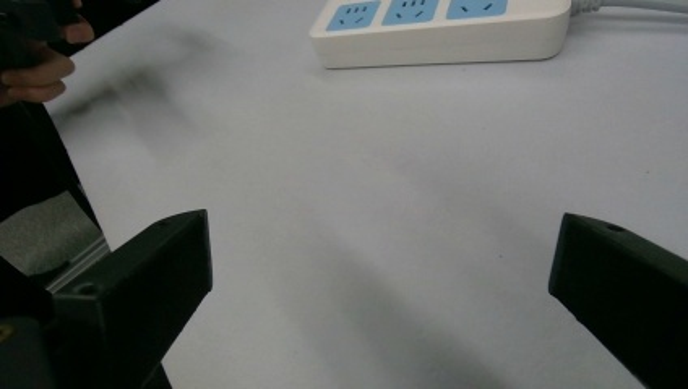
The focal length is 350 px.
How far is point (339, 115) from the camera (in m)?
0.241
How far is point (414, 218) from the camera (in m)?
0.180
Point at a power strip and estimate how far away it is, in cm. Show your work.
Position in the image: (442, 28)
Edge pixels: (310, 34), (565, 34)
Size in pixels = 565 − 310 = 255 px
Physical size ≈ 16.2 cm
Depth = focal length × physical size / size in pixels = 350 × 16.2 / 255 = 22.2 cm
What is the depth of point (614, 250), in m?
0.073
